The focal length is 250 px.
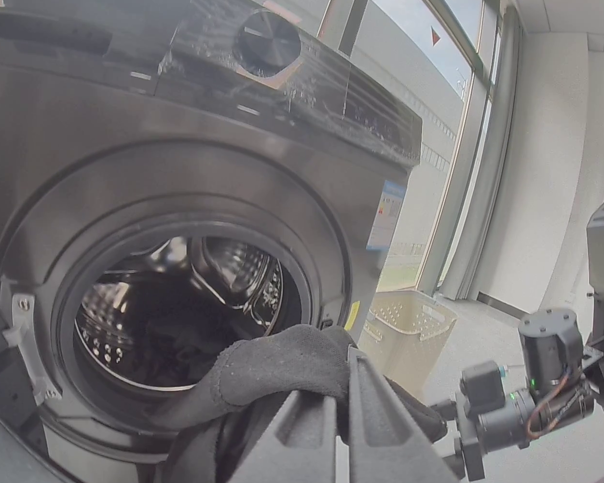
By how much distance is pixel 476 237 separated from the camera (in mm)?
1825

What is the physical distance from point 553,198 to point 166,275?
2702 mm

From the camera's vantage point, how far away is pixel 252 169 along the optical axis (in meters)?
0.244

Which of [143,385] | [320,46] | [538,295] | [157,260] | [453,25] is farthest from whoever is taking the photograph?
[538,295]

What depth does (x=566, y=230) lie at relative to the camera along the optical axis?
1.441m

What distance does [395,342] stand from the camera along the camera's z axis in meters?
0.661

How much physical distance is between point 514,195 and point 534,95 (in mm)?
1045

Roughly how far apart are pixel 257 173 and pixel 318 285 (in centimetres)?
18.7

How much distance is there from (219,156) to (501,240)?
2.553 meters

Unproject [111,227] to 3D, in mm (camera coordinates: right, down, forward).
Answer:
(-167, -9, 193)

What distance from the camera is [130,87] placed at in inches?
6.11

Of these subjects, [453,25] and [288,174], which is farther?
[453,25]

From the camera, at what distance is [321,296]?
37.0cm

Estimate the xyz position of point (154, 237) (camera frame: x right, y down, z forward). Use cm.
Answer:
(-13.4, -0.1, 21.4)

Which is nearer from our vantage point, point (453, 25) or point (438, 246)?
point (453, 25)

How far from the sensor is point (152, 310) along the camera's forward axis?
516mm

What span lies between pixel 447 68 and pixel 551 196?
58.00 inches

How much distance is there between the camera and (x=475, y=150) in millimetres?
1637

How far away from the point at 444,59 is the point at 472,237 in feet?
4.751

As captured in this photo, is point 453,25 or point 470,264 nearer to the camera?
point 453,25

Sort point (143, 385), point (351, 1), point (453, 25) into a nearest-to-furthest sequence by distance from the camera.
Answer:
point (143, 385)
point (351, 1)
point (453, 25)

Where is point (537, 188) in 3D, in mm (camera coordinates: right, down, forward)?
(2095, -436, 1610)

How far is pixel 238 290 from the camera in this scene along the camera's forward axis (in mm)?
627
